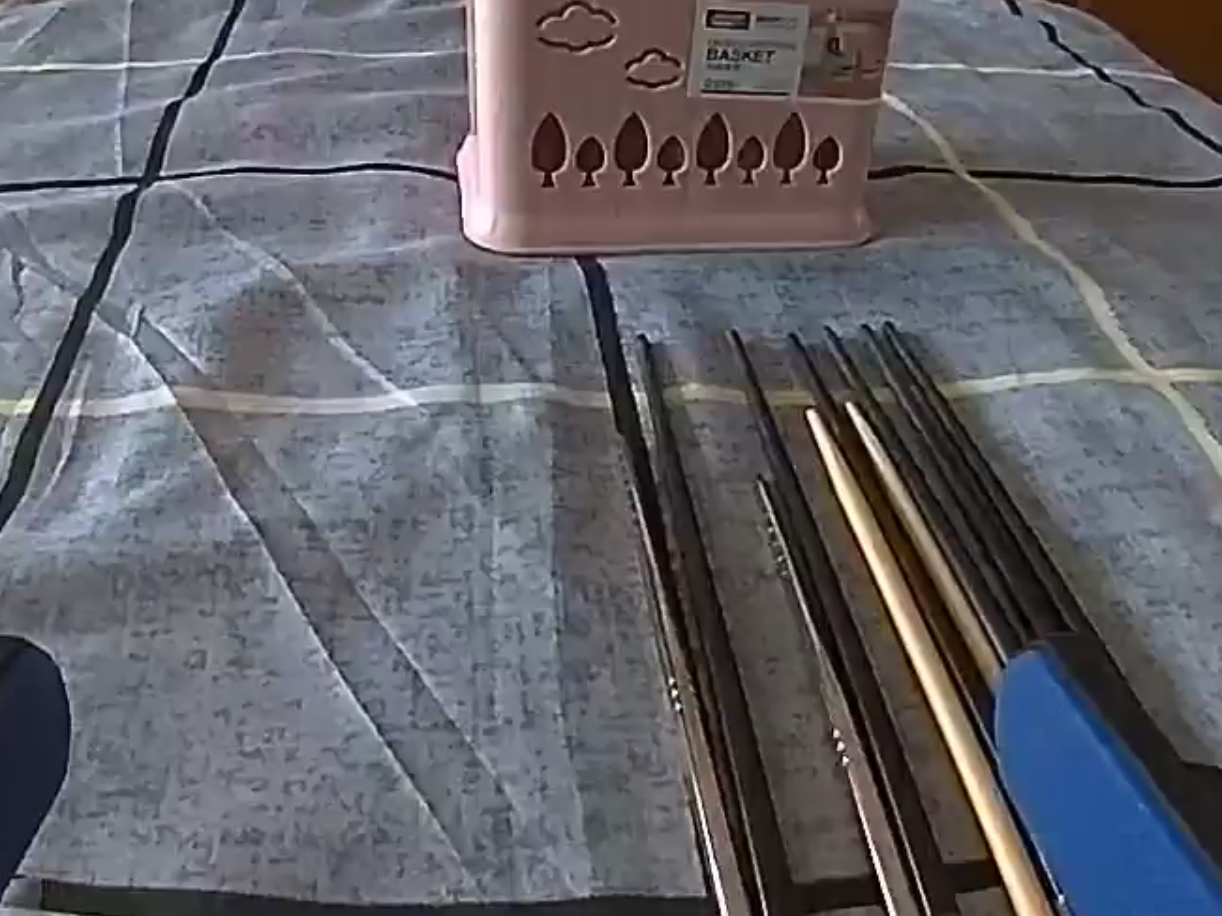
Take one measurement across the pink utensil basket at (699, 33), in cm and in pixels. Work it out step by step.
True size ≈ 14.1 cm
Edges: (470, 32), (891, 34)
Apparent size = √((891 - 470)² + (34 - 32)²) = 421 px
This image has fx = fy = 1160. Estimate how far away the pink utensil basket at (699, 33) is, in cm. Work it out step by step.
Distance from the camera = focal length × true size / apparent size = 1160 × 14.1 / 421 = 38.9 cm
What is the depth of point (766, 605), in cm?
25.1
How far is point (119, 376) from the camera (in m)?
0.318
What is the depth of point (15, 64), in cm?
56.5
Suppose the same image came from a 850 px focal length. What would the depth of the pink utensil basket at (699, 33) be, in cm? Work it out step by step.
Distance from the camera = focal length × true size / apparent size = 850 × 14.1 / 421 = 28.5 cm
